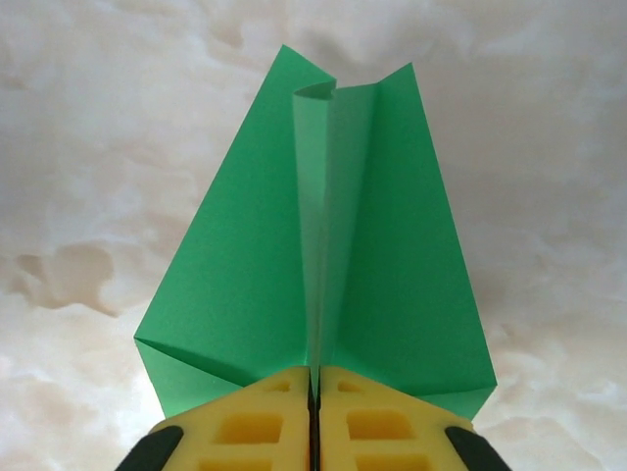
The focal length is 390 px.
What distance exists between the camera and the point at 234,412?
7.0cm

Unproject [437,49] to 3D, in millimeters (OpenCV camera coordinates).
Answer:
(42, -65, 130)

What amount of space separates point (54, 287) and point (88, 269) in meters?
0.02

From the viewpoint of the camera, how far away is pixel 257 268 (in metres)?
0.11

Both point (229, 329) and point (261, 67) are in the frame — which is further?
point (261, 67)

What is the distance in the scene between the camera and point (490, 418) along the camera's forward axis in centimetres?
13.4

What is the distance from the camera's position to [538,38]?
12.7 cm

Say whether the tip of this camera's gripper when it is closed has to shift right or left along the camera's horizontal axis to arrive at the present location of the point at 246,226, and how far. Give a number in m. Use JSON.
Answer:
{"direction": "left", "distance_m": 0.020}

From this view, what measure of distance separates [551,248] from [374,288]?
6.6cm

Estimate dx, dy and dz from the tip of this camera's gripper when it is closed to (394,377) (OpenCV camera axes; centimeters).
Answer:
(2.2, 0.3, 1.5)

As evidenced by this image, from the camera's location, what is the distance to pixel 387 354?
10.9 cm

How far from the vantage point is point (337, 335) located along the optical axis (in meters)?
0.11

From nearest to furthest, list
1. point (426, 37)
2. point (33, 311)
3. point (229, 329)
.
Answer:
point (229, 329) < point (426, 37) < point (33, 311)

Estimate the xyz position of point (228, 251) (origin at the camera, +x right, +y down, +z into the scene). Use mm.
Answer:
(-24, 3, 109)

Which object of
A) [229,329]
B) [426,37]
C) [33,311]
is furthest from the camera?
[33,311]

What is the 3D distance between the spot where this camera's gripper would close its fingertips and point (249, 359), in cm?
2.3

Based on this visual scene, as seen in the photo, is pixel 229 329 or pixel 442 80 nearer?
pixel 229 329

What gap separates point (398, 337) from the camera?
4.32 inches

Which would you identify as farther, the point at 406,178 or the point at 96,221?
the point at 96,221

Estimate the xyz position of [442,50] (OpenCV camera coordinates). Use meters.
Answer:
(0.044, -0.064, 0.130)

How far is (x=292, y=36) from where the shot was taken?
135 millimetres

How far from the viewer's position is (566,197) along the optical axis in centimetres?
12.8

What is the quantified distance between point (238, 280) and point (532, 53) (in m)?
0.12

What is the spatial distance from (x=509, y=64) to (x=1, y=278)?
0.21 metres

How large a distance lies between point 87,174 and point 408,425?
142 mm

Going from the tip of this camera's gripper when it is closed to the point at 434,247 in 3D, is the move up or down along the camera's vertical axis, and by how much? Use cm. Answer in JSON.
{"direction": "up", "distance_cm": 3.3}

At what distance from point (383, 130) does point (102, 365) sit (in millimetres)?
136
